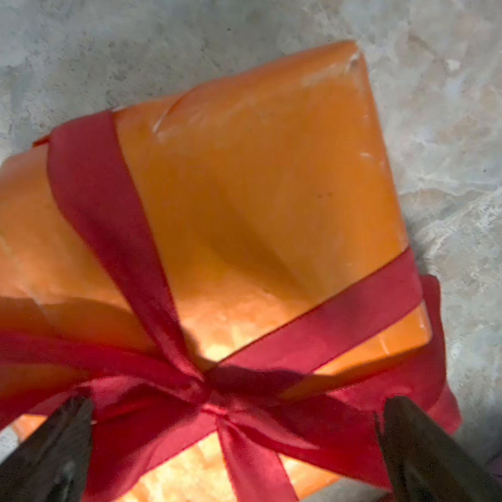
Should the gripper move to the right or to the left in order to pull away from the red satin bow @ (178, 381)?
right
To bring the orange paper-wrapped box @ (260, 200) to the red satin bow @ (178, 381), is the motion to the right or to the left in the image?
left
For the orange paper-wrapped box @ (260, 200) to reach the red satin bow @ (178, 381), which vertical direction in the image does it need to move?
down
